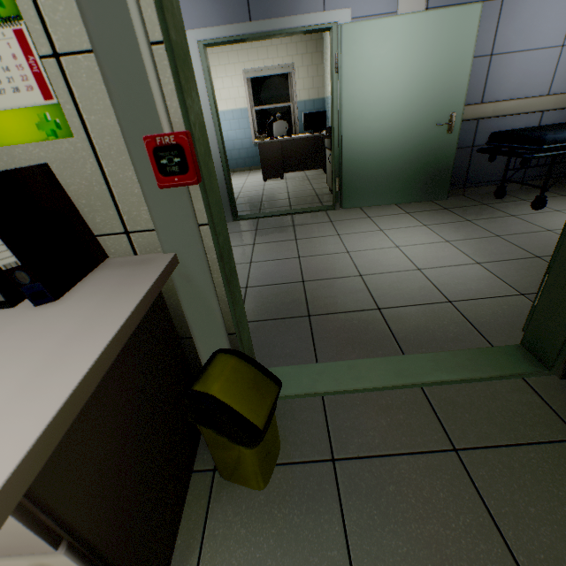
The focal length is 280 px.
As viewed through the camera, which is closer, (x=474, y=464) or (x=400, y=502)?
(x=400, y=502)

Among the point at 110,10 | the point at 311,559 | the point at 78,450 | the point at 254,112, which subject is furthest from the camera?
the point at 254,112

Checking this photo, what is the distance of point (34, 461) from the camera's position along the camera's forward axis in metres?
0.41

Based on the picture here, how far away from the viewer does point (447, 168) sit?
3721mm

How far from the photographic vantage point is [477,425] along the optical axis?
1236mm

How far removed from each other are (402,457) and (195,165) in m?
1.34

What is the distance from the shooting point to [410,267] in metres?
2.48

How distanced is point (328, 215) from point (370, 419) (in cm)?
313

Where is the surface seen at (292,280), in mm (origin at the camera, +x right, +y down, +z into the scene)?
(82, -20, 2508)

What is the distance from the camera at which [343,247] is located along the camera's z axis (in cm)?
301

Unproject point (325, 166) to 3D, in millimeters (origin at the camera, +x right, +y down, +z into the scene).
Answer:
(975, -2700, 6570)

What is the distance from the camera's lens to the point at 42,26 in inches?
28.1

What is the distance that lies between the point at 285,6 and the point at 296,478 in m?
4.25

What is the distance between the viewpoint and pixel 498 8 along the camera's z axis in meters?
3.11

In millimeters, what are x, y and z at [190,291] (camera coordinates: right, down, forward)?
(-358, 33, 1096)

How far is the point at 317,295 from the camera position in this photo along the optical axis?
2256 mm

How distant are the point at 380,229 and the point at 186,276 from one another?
2.79 metres

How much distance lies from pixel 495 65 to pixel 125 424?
4933 mm

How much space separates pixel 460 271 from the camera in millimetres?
2346

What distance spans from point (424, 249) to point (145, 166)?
8.55ft

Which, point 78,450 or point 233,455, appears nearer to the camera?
point 78,450

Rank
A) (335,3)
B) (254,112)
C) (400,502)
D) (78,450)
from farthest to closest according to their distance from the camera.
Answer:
(254,112)
(335,3)
(400,502)
(78,450)
